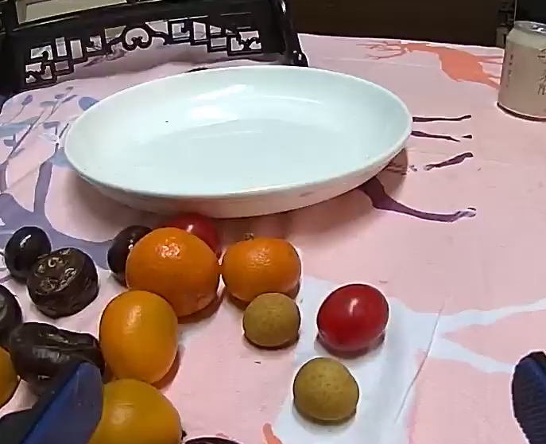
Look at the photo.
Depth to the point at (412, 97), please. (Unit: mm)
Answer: 467 mm.
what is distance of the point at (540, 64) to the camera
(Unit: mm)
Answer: 392 mm.
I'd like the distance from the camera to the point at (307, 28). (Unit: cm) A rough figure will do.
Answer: 121 cm.
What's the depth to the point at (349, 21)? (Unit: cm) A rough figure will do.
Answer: 117 cm.
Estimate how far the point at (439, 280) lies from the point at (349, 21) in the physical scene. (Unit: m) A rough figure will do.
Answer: 1.08 m.
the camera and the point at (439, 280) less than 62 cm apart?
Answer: Yes.
